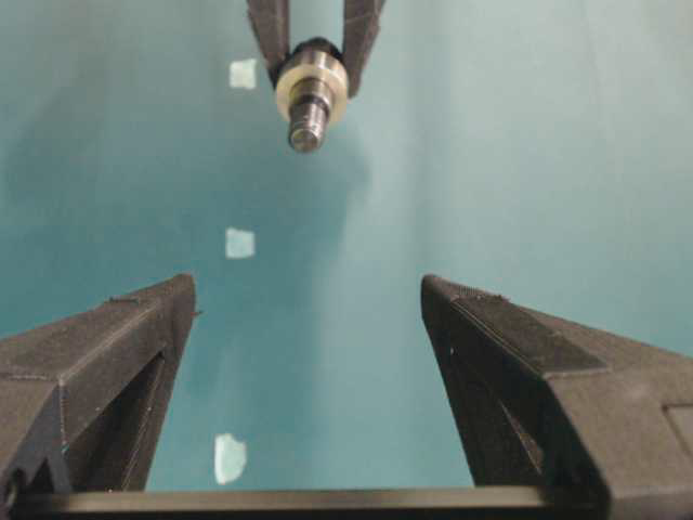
Input: I need the actual distance from the spot at pixel [617, 96] to the spot at pixel [328, 444], not the on-screen one. Report lengths in m.
Output: 0.213 metres
Input: I need the actual distance from the spot at pixel [131, 118] to the spot at pixel [144, 178], not the on-screen one. Report lengths in m.
Output: 0.029 metres
Input: I need the actual distance from the spot at pixel [103, 365] to the spot at pixel [400, 53], not the on-screen one. Report lengths in m.
Output: 0.257 metres
